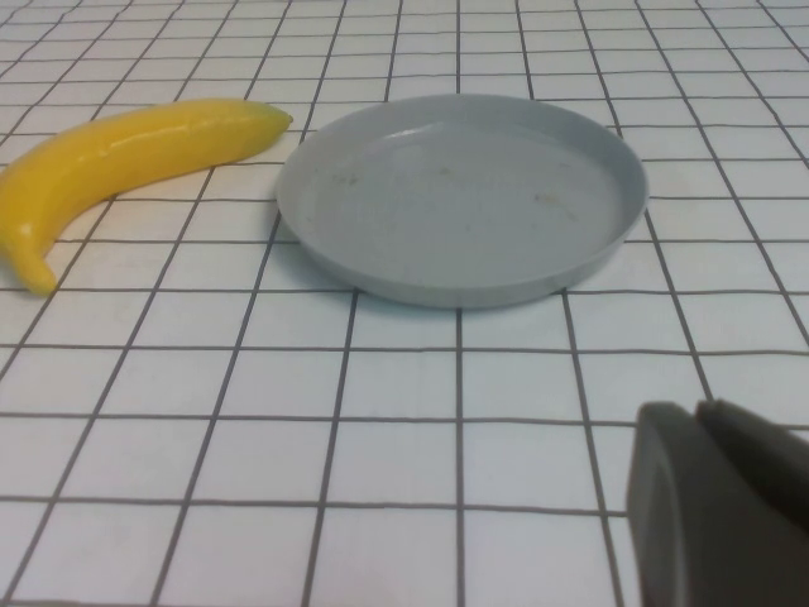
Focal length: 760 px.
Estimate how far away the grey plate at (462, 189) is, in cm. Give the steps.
True span ≈ 18.9 cm
Edge pixels: (277, 201), (646, 201)
Span in the image = 646 - 277 = 369 px
Distance from the camera = focal length · true span / span in the image = 760 · 18.9 / 369 = 38.9 cm
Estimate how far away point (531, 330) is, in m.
0.342
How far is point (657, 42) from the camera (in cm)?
58.5
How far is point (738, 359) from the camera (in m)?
0.323
